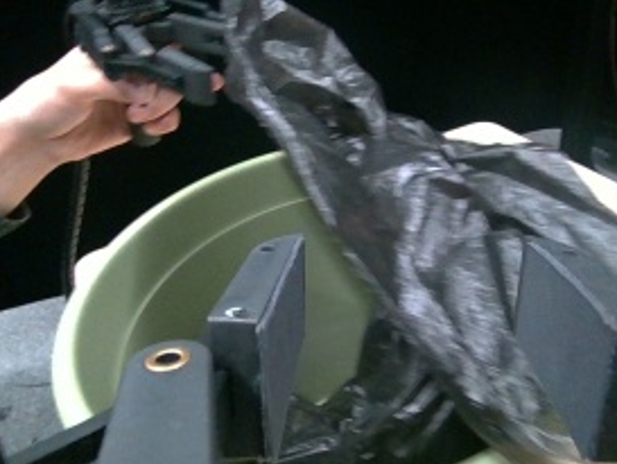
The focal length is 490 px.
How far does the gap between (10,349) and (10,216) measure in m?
1.317

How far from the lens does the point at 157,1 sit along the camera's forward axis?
36.1cm

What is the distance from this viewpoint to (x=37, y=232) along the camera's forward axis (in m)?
1.252

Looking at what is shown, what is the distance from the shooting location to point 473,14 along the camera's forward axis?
1.305 m

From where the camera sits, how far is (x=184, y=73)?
0.333 metres

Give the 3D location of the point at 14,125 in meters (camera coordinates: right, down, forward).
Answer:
(-0.215, -0.078, 0.388)

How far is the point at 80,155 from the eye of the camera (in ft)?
1.380

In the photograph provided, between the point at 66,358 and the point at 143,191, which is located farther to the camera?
the point at 143,191

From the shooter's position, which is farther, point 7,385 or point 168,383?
point 7,385

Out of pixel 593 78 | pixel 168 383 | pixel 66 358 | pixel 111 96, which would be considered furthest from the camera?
pixel 593 78

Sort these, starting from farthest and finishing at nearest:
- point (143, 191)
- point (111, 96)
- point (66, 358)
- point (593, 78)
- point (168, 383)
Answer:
point (593, 78) > point (143, 191) > point (111, 96) > point (66, 358) > point (168, 383)

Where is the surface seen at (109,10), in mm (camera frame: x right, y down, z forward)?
(-129, -146, 339)

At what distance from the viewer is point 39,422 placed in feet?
4.257

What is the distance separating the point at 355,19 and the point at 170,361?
50.15 inches

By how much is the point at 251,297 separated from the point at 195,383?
0.056ft

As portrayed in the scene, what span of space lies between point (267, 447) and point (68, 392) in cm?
12.1

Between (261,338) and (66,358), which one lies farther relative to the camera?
(66,358)

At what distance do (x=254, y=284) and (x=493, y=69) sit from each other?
1.516 meters

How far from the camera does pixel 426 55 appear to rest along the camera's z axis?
1.316m

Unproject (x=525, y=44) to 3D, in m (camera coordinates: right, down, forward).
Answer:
(0.645, -0.558, 1.395)

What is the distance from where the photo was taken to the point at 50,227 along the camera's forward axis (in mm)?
1250

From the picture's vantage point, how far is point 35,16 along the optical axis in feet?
3.325

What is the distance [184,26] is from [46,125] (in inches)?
5.03
